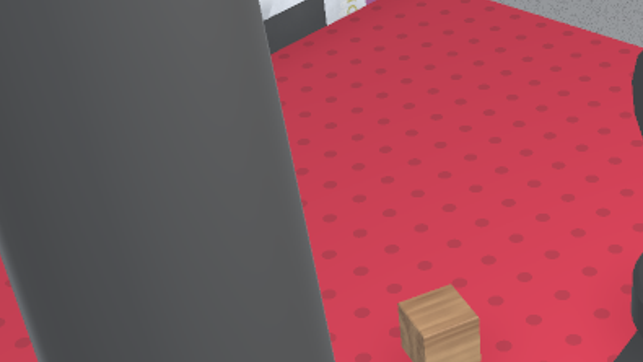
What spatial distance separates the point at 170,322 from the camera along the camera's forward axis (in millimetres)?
292

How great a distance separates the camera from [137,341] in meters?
0.294

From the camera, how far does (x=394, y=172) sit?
0.936 m

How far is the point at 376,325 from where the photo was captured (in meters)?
0.780

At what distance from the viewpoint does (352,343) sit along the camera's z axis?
76.7cm

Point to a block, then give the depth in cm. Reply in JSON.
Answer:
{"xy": [440, 331], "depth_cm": 70.9}

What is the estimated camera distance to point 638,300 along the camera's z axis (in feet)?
2.361

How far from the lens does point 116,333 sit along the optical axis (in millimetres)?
294
